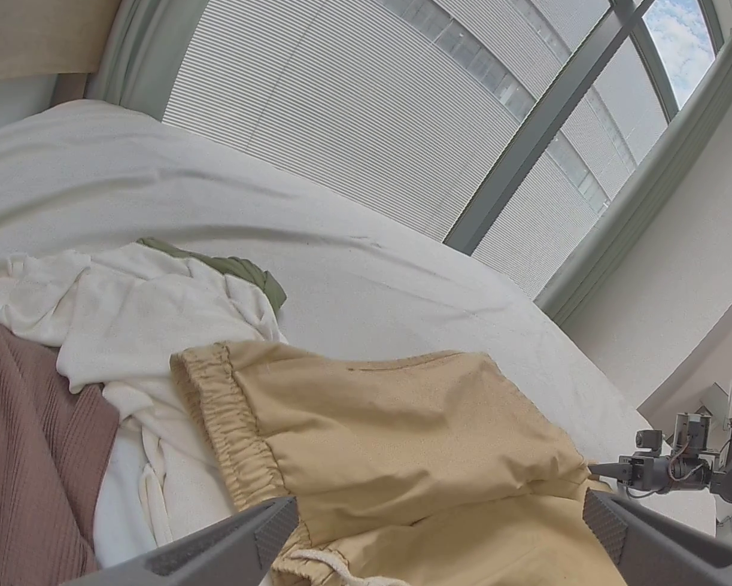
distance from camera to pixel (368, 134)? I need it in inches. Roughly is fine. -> 47
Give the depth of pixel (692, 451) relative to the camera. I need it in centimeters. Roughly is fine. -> 25
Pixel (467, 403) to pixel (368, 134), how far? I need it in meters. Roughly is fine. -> 1.13
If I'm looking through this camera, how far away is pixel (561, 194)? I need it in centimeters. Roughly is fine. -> 145
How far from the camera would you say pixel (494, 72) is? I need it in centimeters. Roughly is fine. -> 114
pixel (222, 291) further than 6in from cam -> yes
